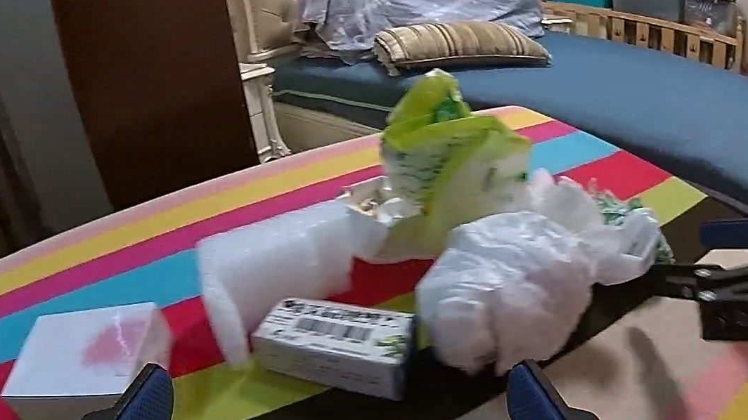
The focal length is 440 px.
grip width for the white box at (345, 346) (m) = 0.041
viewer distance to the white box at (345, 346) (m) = 0.195
